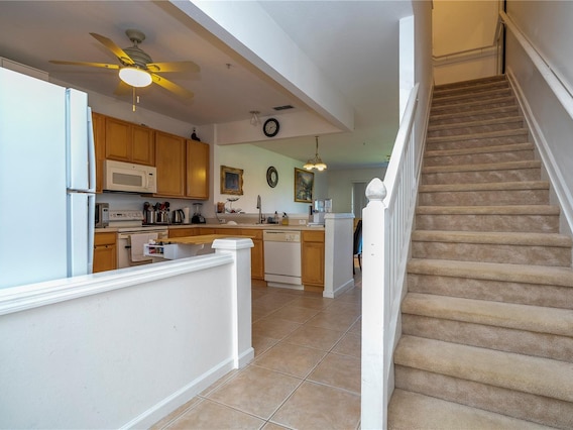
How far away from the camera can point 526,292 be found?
1.66 meters

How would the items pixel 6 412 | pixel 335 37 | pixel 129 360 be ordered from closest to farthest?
pixel 6 412 < pixel 129 360 < pixel 335 37

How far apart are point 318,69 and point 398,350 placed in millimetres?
2903

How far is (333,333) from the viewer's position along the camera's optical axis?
2.58 meters

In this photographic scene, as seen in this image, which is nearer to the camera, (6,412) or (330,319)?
(6,412)

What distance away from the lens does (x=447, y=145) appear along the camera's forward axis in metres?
3.08

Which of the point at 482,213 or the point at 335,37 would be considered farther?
the point at 335,37

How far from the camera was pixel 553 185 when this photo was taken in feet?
6.71

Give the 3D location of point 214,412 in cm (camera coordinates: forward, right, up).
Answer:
(158, -38, -104)

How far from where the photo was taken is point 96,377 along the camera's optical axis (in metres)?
1.29

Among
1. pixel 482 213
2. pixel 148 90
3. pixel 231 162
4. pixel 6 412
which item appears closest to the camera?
pixel 6 412

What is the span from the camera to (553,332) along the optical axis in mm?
1411

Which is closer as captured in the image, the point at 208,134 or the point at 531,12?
the point at 531,12

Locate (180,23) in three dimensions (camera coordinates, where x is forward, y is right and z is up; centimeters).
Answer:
(253, -88, 160)

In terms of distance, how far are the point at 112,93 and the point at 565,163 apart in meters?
4.87

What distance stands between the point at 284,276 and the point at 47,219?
10.5ft

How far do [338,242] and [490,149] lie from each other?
6.31 feet

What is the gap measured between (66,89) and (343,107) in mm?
3454

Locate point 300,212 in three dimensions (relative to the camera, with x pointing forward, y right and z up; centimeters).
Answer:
(862, 41, 7)

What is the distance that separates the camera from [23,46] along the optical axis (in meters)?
2.95

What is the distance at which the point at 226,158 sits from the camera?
5654 mm

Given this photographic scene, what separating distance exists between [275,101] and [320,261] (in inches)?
93.1

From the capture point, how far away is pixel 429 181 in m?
2.73
